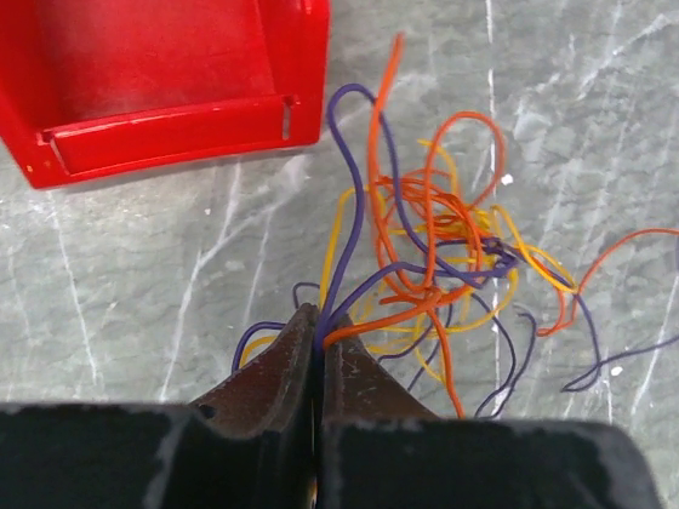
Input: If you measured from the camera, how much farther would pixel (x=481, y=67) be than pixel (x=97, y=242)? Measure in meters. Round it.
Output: I'd say 0.04m.
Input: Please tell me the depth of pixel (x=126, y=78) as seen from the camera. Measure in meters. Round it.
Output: About 0.24m from the camera.
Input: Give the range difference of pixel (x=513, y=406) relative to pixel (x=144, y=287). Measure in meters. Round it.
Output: That's about 0.06m.
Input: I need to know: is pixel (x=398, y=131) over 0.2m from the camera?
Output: yes
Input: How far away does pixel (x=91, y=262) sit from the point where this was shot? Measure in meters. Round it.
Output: Pixel (x=91, y=262) sits about 0.24m away.
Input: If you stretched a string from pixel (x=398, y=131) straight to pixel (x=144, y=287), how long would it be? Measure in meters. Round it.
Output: About 0.15m, straight-line.
